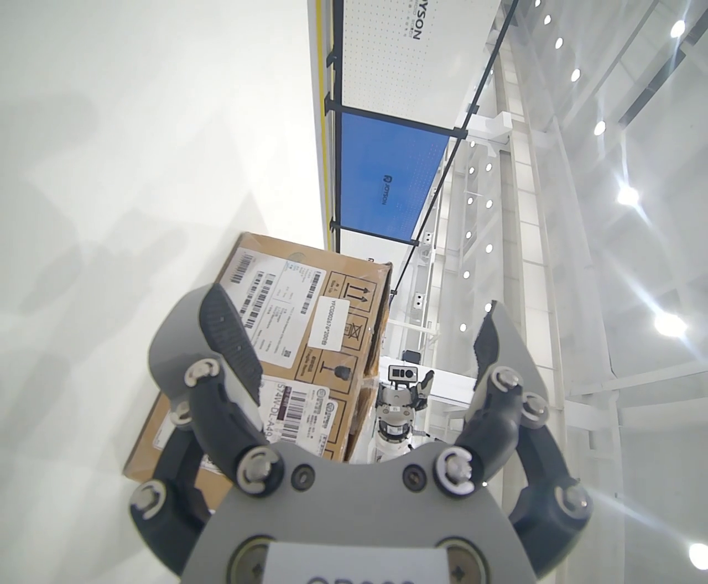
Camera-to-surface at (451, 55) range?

165 centimetres.

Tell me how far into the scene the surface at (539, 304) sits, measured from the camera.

622 centimetres.

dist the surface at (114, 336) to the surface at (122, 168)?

10 centimetres.

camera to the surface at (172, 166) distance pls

17 centimetres.

